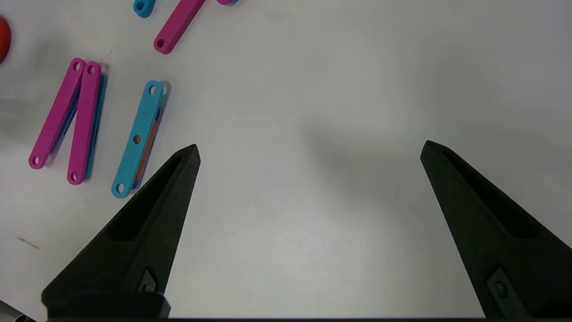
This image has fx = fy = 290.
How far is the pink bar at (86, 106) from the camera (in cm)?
30.2
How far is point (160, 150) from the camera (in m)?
0.29
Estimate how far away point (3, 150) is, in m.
0.34
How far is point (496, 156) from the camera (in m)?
0.21
